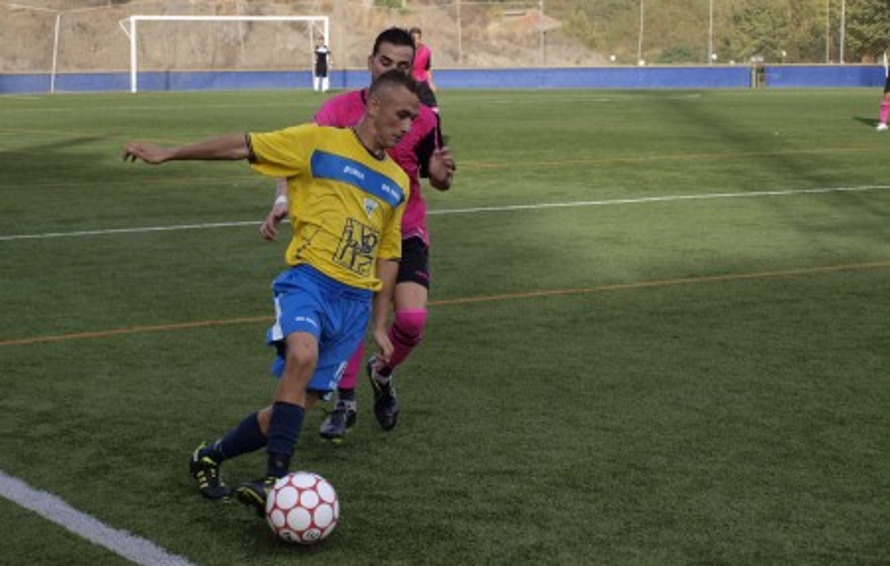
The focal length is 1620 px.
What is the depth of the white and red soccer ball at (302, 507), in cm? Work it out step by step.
Edges: (265, 507), (340, 507)
Actual size ≈ 23.6 cm
Apparent size = 340 - 265 = 75 px
Depth = focal length · actual size / apparent size = 1620 · 23.6 / 75 = 509.8 cm
